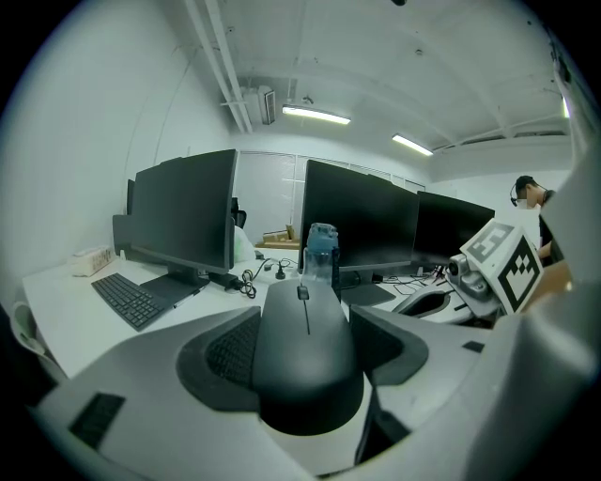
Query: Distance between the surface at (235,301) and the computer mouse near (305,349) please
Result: 16.6 inches
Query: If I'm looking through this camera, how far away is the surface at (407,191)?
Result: 19.2 inches
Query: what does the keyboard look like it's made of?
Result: black plastic
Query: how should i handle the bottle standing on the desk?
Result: grip its sides gently and keep it upright
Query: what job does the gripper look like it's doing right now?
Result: picking up or moving a computer mouse
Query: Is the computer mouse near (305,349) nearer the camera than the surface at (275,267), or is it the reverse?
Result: the computer mouse near (305,349)
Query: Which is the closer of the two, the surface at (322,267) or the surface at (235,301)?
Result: the surface at (322,267)
